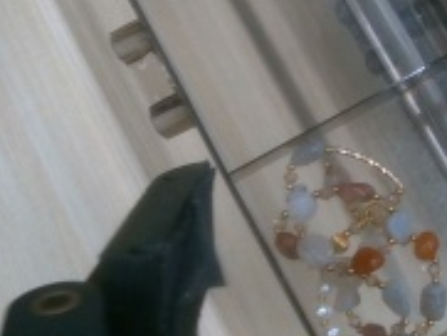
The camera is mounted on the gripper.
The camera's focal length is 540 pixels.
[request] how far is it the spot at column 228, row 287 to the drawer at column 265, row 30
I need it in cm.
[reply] approx. 11.5 cm
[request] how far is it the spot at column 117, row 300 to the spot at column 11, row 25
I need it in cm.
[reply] approx. 20.7 cm
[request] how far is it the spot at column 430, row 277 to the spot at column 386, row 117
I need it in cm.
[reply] approx. 10.0 cm
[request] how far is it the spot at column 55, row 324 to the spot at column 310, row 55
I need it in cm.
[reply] approx. 19.6 cm
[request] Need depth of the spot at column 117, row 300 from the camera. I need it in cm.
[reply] approx. 7.3 cm
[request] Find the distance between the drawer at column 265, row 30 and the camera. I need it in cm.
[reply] approx. 24.2 cm
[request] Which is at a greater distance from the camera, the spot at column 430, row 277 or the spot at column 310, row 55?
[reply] the spot at column 310, row 55
